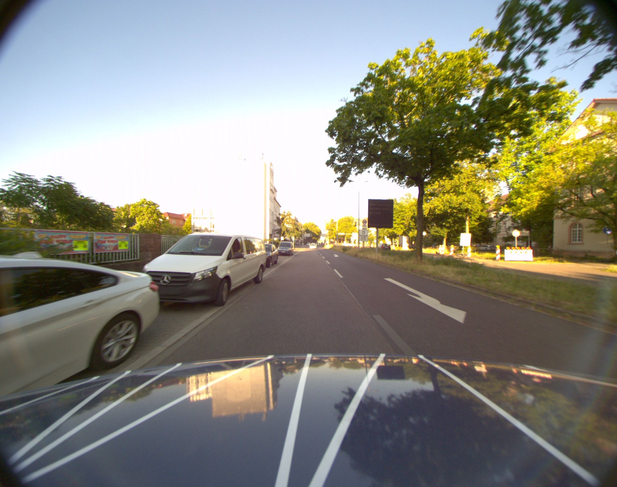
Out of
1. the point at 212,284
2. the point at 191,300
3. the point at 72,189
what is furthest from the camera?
the point at 72,189

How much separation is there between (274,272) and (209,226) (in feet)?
186

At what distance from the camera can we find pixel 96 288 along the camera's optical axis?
271cm

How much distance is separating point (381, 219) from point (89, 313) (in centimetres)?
2024

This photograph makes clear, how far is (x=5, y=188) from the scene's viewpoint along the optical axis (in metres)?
12.7

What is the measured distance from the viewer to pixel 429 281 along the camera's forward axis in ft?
27.9

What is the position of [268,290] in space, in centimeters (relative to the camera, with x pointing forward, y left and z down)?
(784, 149, 161)

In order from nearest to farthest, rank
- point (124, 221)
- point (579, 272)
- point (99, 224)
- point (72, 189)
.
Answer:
point (579, 272)
point (72, 189)
point (99, 224)
point (124, 221)

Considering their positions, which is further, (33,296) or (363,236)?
(363,236)

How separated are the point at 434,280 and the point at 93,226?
2213cm

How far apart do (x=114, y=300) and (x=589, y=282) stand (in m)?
15.4

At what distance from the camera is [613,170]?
15.1 metres

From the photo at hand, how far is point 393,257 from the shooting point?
15593 millimetres

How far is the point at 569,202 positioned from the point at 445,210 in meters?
12.1

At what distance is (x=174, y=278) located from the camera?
4667 mm

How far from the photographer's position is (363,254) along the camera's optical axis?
22158 mm

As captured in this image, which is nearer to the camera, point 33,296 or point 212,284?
point 33,296

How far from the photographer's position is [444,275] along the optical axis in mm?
9130

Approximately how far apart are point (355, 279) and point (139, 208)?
68.2 m

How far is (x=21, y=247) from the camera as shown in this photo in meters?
5.40

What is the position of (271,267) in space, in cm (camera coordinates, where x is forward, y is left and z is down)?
(1508, 267, 148)

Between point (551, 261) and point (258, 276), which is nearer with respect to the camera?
point (258, 276)

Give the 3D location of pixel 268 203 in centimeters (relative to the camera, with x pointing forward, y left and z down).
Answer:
(5508, 1053, -1081)
